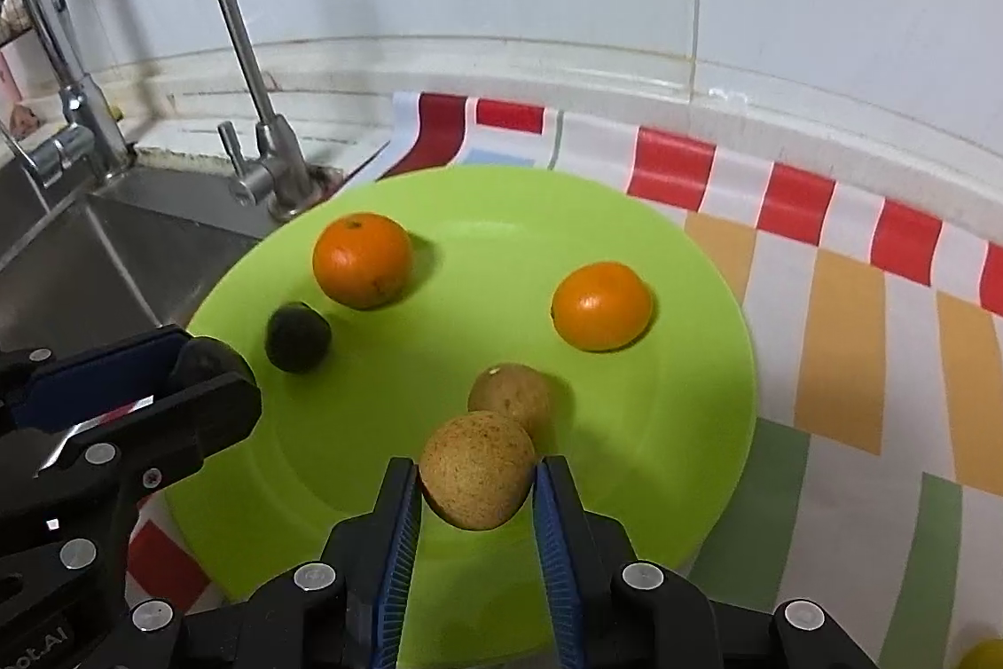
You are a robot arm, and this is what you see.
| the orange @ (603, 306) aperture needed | 3.4 cm |
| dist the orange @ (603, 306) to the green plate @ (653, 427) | 4.4 cm |
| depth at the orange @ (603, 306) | 18.3 cm |
